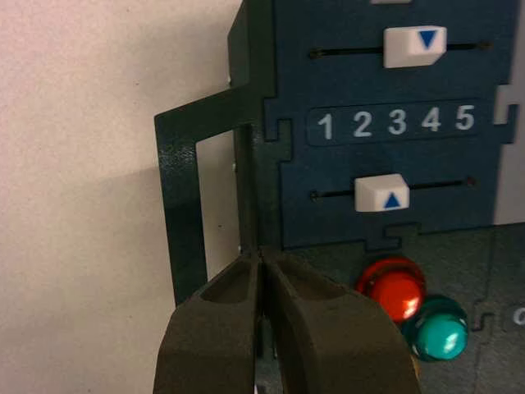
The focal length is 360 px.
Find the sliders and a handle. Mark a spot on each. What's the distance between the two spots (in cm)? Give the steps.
Sliders: at (381, 194), depth ≈ 13.6 cm
Handle: at (185, 206), depth ≈ 14.4 cm
Gap in the image plane ≈ 7.6 cm
Depth gap = 14.4 − 13.6 = 0.8 cm
Distance = √(gap in the image plane² + depth gap²) = √(7.6² + 0.8²) = 7.6 cm
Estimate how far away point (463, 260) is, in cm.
16.4
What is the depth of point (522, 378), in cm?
18.7
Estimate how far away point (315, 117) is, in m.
0.14
